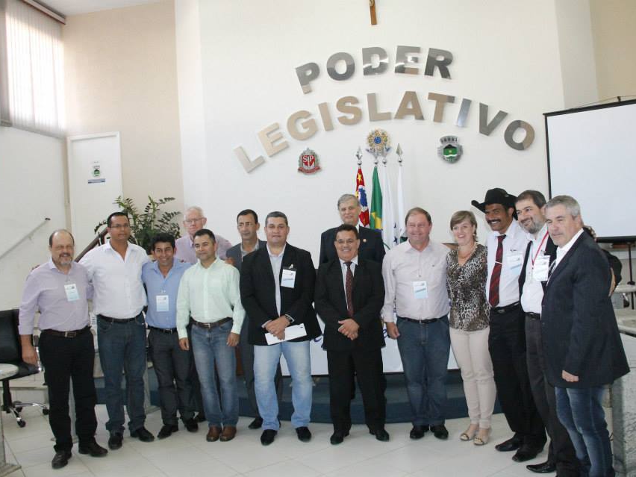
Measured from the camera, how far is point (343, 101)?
5.73m

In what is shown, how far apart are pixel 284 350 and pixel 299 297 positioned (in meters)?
0.37

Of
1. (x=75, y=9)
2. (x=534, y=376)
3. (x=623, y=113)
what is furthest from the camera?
(x=75, y=9)

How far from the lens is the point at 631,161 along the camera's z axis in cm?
513

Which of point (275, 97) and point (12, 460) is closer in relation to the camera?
point (12, 460)

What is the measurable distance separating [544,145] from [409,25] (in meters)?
1.86

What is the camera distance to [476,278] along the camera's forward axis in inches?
130

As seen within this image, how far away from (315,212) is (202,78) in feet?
6.57

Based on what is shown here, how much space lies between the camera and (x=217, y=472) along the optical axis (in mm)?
3264

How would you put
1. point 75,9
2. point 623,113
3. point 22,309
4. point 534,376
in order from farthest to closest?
point 75,9 > point 623,113 > point 22,309 > point 534,376

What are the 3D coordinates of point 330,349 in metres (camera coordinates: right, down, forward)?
(0.08, 0.73, 3.54)

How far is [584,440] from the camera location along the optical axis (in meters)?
2.53

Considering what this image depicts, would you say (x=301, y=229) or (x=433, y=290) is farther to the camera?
(x=301, y=229)

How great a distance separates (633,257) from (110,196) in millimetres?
6767

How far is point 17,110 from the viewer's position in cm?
700

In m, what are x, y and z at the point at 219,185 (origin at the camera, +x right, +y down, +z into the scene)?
(-1.09, -0.59, 6.00)

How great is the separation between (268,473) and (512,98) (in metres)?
4.30

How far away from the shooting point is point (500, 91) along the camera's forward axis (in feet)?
18.2

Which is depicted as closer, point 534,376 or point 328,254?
point 534,376

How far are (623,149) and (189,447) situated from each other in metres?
4.64

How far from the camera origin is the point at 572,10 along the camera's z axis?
19.5 ft

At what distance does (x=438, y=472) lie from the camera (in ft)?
10.1

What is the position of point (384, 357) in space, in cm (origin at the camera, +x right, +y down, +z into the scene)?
(55, 98, 449)
